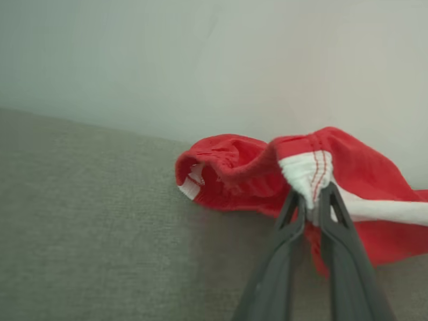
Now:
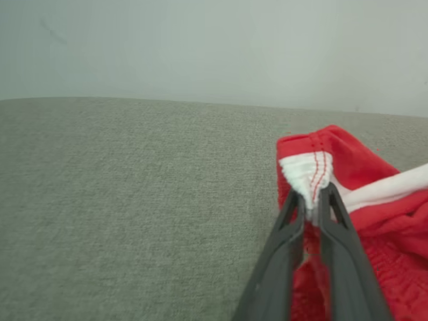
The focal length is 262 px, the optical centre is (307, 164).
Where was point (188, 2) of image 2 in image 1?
[75, 31]
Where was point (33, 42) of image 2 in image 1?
out of view
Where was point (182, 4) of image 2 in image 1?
[68, 31]
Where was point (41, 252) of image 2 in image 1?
out of view
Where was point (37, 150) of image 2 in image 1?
out of view
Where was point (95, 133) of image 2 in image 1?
out of view
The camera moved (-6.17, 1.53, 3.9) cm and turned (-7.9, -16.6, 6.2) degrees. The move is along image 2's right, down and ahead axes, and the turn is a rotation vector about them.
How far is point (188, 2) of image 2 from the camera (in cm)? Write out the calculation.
Match in image 1: (75, 31)
Lens distortion: too large to triangulate
Depth by eye ≈ 31.2 cm
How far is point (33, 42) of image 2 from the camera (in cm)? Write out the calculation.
Match in image 1: out of view, so can't triangulate
Depth by eye ≈ 30.6 cm
